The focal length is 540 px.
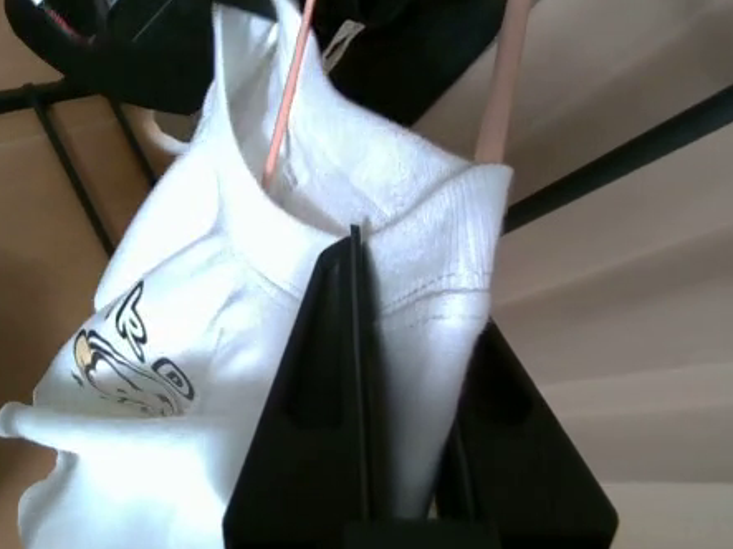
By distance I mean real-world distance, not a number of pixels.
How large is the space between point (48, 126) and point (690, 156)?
124.7 centimetres

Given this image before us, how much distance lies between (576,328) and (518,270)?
0.392 feet

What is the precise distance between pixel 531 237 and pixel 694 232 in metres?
0.219

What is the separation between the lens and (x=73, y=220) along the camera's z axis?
116.4 cm

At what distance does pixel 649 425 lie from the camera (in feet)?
2.299

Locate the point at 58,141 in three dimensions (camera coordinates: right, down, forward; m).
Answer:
(-0.705, -0.305, 1.178)

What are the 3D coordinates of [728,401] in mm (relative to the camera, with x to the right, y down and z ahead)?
(410, 144, 608)

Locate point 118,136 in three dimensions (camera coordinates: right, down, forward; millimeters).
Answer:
(-611, -340, 1277)

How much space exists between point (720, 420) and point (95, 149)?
1314 mm

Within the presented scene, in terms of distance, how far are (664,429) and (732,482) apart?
88mm

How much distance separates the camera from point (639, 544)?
776 mm

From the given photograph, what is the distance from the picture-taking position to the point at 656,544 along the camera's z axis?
2.481 ft

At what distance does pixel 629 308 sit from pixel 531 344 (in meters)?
0.186

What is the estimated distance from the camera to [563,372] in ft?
2.581

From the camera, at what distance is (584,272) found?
70.3 cm

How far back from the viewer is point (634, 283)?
2.141 feet

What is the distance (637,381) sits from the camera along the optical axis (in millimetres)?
693

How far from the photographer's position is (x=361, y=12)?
1.778ft
